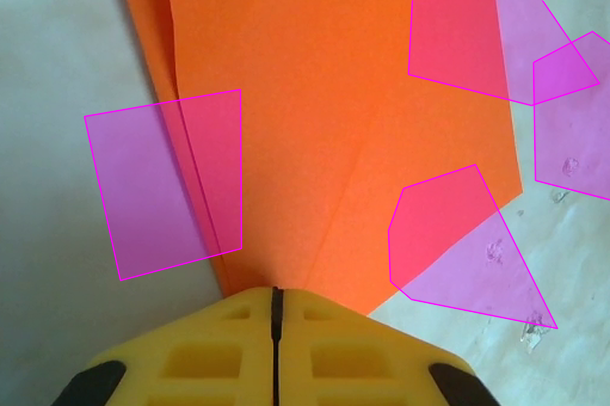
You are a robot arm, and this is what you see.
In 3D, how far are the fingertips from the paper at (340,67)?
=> approx. 5.2 cm
